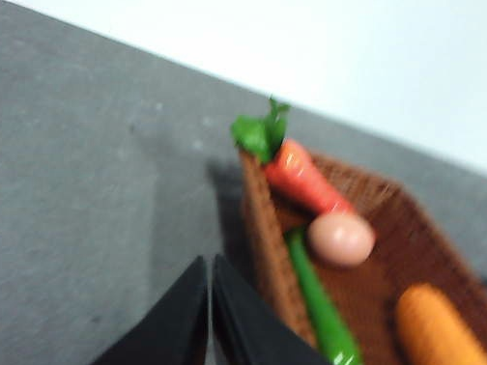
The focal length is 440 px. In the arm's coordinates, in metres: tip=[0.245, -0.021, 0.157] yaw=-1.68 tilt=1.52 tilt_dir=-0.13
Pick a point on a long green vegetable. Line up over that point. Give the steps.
Long green vegetable: at (324, 311)
Going straight down, the gripper lands: below the image
Error right in the image ≈ 0.113 m
Error up in the image ≈ 0.117 m
Image right, in the arm's axes = (cos(yaw), sin(yaw)) = (cos(-1.68), sin(-1.68)) = (-0.109, -0.994)
Image up, in the arm's axes = (-sin(yaw), cos(yaw)) = (0.994, -0.109)
Move = error right * image right + error up * image up = 0.113 * (-0.109, -0.994) + 0.117 * (0.994, -0.109) = (0.104, -0.125) m
Goal = tip + move = (0.245, -0.021) + (0.104, -0.125) = (0.349, -0.146) m
Length of the move = sqrt(0.104^2 + (-0.125)^2) = 0.163 m
Lined up to begin with (within 0.02 m)? 0.163 >= 0.02, so no
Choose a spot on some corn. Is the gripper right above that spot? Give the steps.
Corn: at (444, 340)
Going straight down, the gripper lands: below the image
Error right in the image ≈ 0.204 m
Error up in the image ≈ 0.122 m
Image right, in the arm's axes = (cos(yaw), sin(yaw)) = (cos(-1.68), sin(-1.68)) = (-0.109, -0.994)
Image up, in the arm's axes = (-sin(yaw), cos(yaw)) = (0.994, -0.109)
Move = error right * image right + error up * image up = 0.204 * (-0.109, -0.994) + 0.122 * (0.994, -0.109) = (0.099, -0.216) m
Goal = tip + move = (0.245, -0.021) + (0.099, -0.216) = (0.344, -0.237) m
Length of the move = sqrt(0.099^2 + (-0.216)^2) = 0.238 m
Lined up (within 0.02 m)? 0.238 >= 0.02, so no
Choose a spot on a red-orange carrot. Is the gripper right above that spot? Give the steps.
Red-orange carrot: at (304, 176)
Going straight down, the gripper lands: below the image
Error right in the image ≈ 0.115 m
Error up in the image ≈ 0.257 m
Image right, in the arm's axes = (cos(yaw), sin(yaw)) = (cos(-1.68), sin(-1.68)) = (-0.109, -0.994)
Image up, in the arm's axes = (-sin(yaw), cos(yaw)) = (0.994, -0.109)
Move = error right * image right + error up * image up = 0.115 * (-0.109, -0.994) + 0.257 * (0.994, -0.109) = (0.243, -0.142) m
Goal = tip + move = (0.245, -0.021) + (0.243, -0.142) = (0.488, -0.163) m
Length of the move = sqrt(0.243^2 + (-0.142)^2) = 0.281 m
Lined up (within 0.02 m)? 0.281 >= 0.02, so no
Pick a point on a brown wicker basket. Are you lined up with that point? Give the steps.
Brown wicker basket: at (259, 229)
Going straight down, the gripper lands: below the image
Error right in the image ≈ 0.065 m
Error up in the image ≈ 0.161 m
Image right, in the arm's axes = (cos(yaw), sin(yaw)) = (cos(-1.68), sin(-1.68)) = (-0.109, -0.994)
Image up, in the arm's axes = (-sin(yaw), cos(yaw)) = (0.994, -0.109)
Move = error right * image right + error up * image up = 0.065 * (-0.109, -0.994) + 0.161 * (0.994, -0.109) = (0.153, -0.082) m
Goal = tip + move = (0.245, -0.021) + (0.153, -0.082) = (0.398, -0.103) m
Length of the move = sqrt(0.153^2 + (-0.082)^2) = 0.174 m
Lined up (within 0.02 m)? 0.174 >= 0.02, so no
